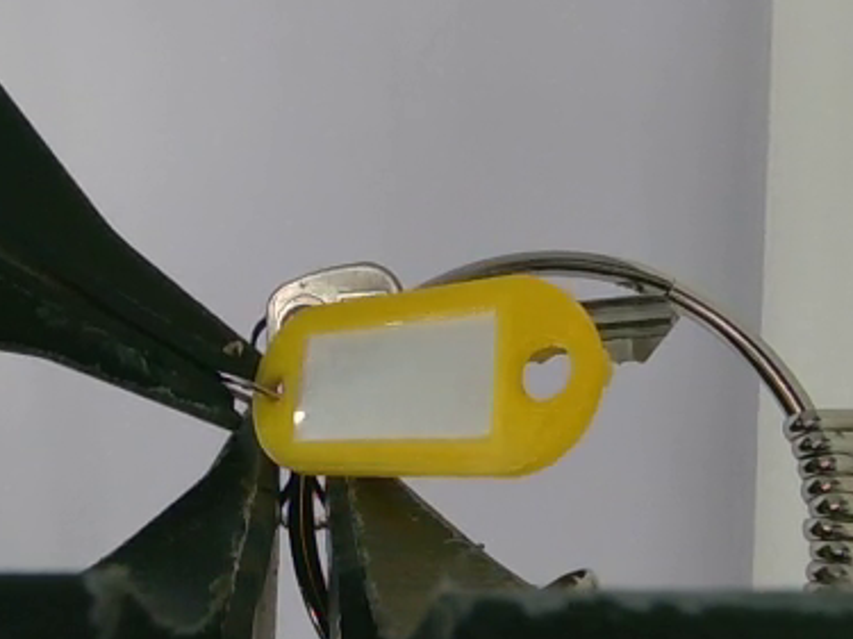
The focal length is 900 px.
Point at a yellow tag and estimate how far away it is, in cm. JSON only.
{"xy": [394, 383], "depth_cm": 10.5}
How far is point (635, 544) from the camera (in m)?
0.67
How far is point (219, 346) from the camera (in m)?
0.12
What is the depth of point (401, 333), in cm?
10.7
